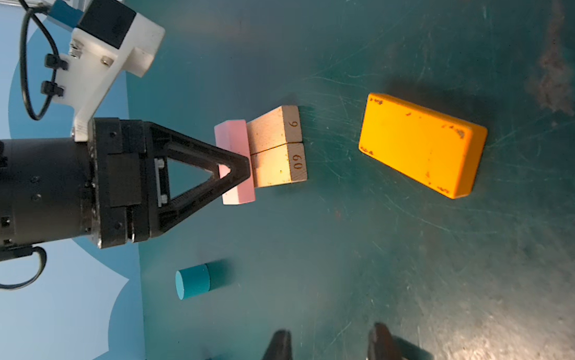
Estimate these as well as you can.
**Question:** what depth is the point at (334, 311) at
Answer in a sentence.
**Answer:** From where the picture was taken, the point at (334, 311) is about 9.2 inches away.

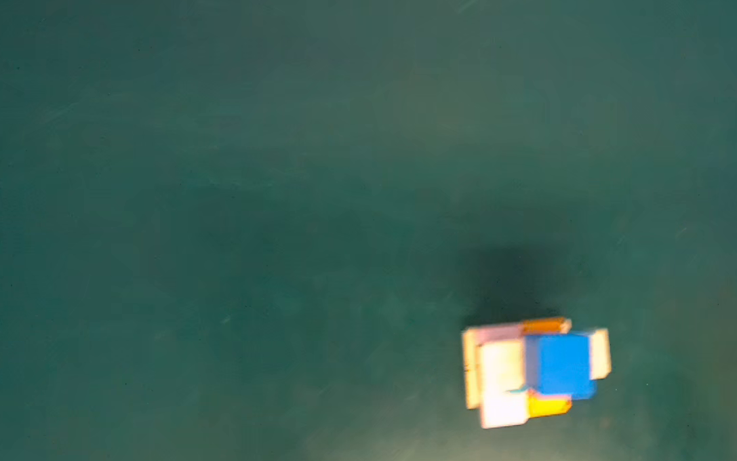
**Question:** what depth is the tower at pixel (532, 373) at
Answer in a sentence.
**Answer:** From where the picture was taken, the tower at pixel (532, 373) is about 8.9 inches away.

